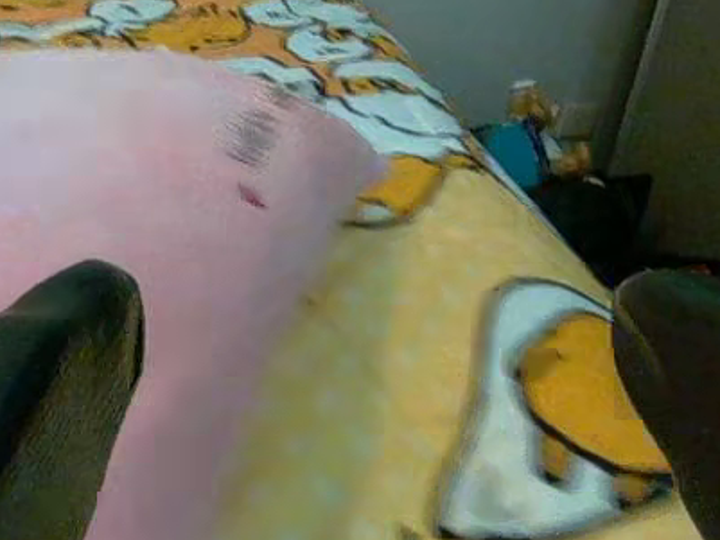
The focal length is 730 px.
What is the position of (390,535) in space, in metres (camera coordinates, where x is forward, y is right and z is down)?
(0.290, 0.012, 0.103)

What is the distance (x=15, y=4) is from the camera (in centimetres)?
87.2

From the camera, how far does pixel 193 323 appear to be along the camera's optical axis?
22.4 cm

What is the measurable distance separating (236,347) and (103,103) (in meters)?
0.121

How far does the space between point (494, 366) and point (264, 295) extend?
150mm

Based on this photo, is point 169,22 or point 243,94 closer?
point 243,94

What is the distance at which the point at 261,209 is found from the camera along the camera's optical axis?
281 mm

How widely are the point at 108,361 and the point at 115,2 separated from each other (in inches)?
36.20

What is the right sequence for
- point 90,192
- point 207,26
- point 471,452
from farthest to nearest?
1. point 207,26
2. point 471,452
3. point 90,192

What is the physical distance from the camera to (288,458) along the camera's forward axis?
30.9 centimetres

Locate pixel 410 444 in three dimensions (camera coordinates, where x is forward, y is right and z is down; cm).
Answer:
(32.6, 2.2, 7.6)

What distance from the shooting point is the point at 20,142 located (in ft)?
0.805

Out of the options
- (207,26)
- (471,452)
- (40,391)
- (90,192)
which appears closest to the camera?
(40,391)

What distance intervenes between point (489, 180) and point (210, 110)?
0.295 meters

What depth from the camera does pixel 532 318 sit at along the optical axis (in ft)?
1.313

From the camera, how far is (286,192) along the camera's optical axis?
0.991ft

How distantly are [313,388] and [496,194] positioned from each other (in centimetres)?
25.3

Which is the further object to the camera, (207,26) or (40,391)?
(207,26)

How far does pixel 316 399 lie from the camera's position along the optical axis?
13.24 inches

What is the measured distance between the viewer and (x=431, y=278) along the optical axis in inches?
16.55

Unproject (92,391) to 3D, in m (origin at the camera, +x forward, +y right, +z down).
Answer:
(0.083, -0.031, 0.014)

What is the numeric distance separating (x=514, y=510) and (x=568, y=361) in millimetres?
98
